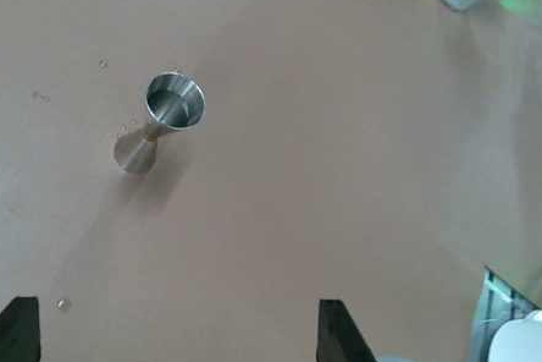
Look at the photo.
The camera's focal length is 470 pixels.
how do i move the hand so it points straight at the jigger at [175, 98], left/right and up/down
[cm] 1.9 cm left, 6.7 cm up
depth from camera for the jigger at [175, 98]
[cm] Approximately 38.0 cm
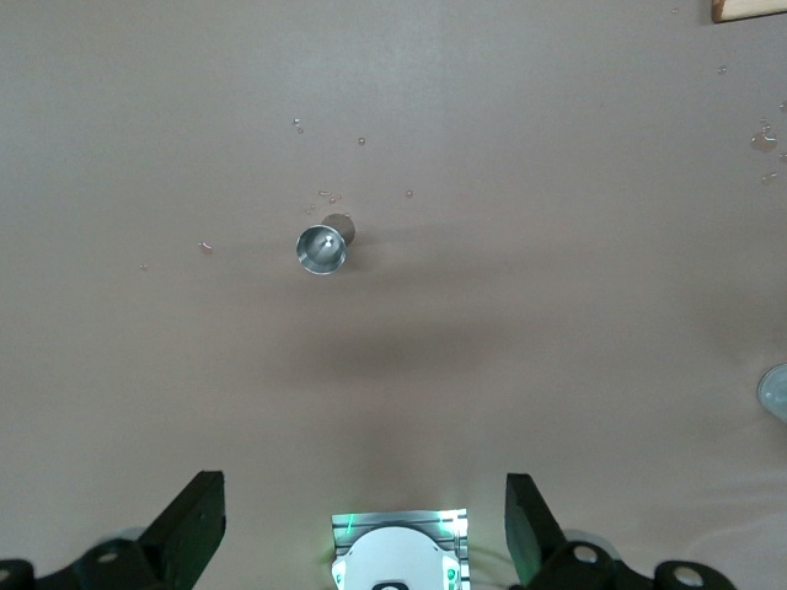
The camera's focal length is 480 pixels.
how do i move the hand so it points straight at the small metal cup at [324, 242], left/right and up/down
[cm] 6.3 cm left, 9.1 cm up
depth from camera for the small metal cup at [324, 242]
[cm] Approximately 46.7 cm
